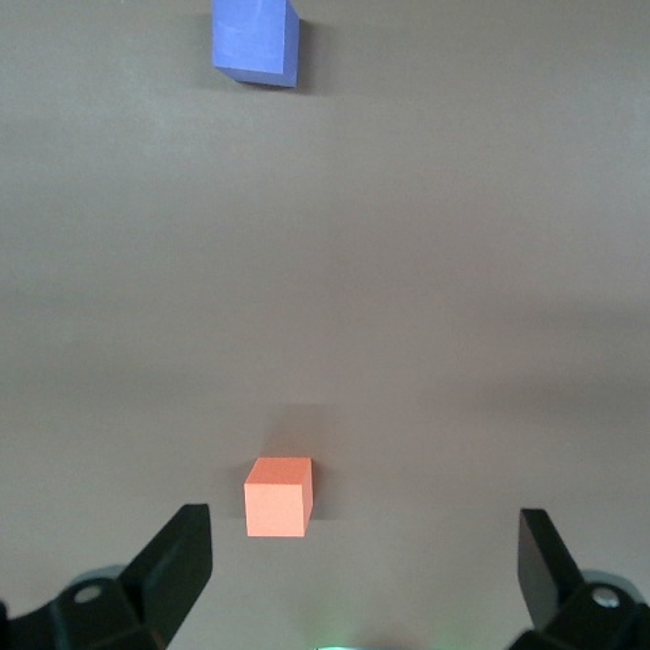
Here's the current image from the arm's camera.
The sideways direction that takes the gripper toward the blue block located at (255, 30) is left.
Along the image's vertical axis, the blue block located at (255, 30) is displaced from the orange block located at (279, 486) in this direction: up.
